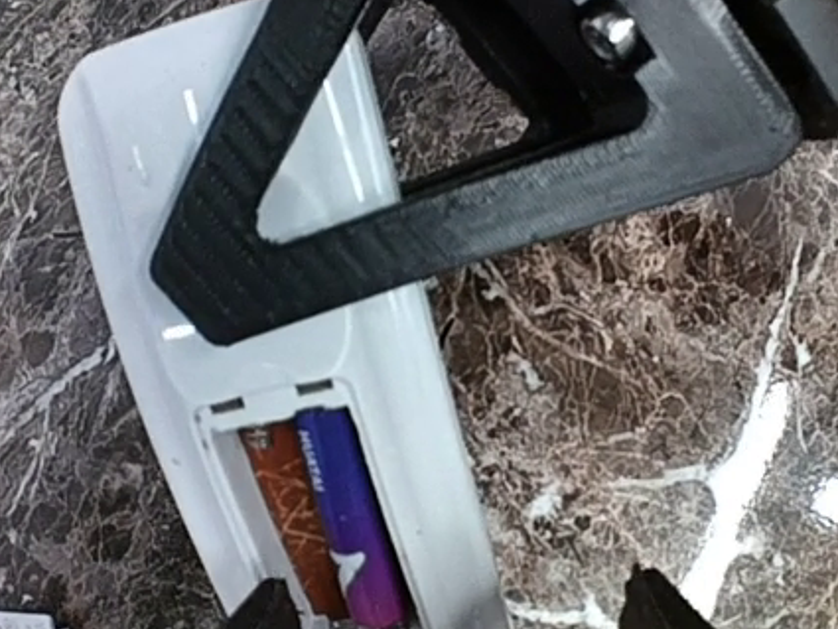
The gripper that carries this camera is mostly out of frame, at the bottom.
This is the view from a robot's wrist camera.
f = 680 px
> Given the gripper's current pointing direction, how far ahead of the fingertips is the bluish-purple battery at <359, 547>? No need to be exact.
Roughly 1cm.
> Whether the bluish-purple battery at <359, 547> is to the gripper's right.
nope
